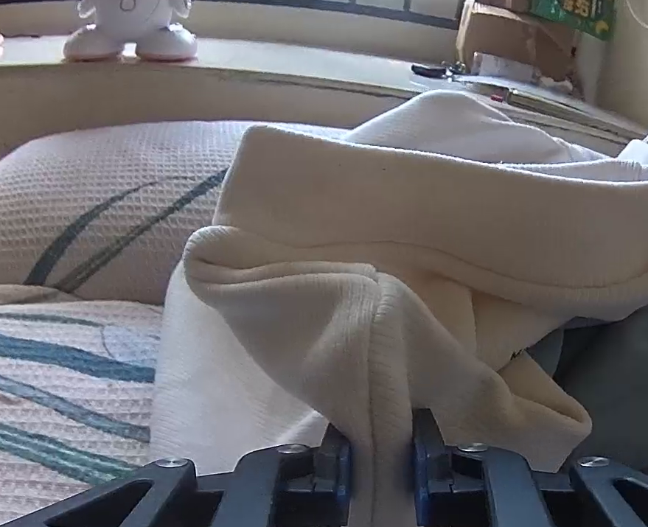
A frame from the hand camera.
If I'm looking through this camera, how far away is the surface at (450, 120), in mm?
The surface at (450, 120) sits about 277 mm away.

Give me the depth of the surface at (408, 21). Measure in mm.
The surface at (408, 21) sits about 1149 mm away.

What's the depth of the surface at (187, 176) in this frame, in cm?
Somewhere near 46.1 cm.

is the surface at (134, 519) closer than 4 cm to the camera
No.

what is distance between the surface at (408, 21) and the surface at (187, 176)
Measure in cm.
That's roughly 88.8 cm.

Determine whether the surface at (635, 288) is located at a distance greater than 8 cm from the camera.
Yes.

